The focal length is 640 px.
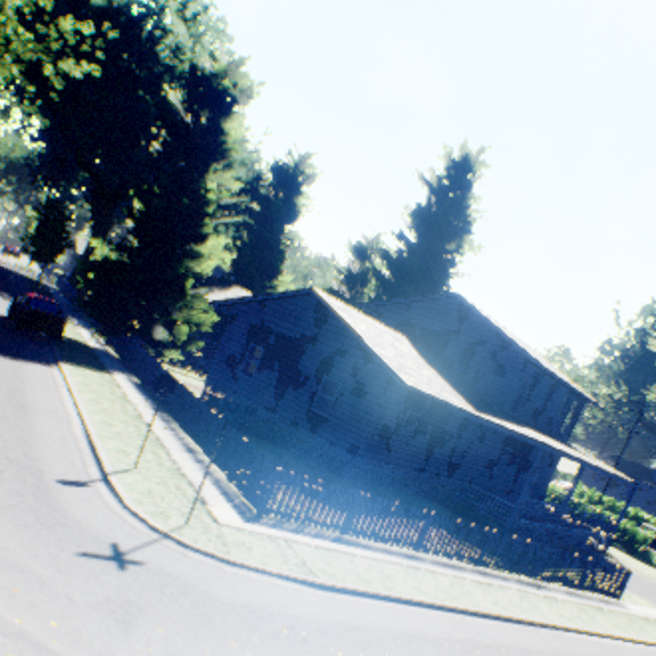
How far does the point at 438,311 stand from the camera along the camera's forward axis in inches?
1427

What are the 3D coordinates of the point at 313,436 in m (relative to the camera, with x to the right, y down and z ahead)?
(-0.57, 4.56, 25.96)

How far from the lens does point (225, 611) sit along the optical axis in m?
9.15

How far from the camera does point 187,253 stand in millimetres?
34553

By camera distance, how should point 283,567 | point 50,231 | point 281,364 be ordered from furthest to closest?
1. point 50,231
2. point 281,364
3. point 283,567

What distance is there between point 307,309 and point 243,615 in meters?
19.9

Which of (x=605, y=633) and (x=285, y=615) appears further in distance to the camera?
(x=605, y=633)

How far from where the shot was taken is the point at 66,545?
948cm

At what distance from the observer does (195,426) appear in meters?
20.8

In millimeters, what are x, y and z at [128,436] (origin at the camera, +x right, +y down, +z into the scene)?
(-5414, 3055, 17580)

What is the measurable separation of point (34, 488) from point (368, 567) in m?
7.05

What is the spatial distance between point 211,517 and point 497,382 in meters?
22.4

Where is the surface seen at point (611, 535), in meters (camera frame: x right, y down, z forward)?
(16.66, 12.13, 34.64)

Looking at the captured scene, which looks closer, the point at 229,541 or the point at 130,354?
the point at 229,541

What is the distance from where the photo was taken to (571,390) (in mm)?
36199

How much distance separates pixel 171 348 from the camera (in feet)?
109

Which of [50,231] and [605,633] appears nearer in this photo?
[605,633]

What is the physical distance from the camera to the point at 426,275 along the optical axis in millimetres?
54418

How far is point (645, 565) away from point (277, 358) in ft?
85.5

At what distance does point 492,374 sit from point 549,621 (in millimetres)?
18784

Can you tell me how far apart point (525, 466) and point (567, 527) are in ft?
21.4

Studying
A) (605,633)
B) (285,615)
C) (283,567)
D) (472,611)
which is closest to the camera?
(285,615)

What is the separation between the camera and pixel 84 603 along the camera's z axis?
26.1ft
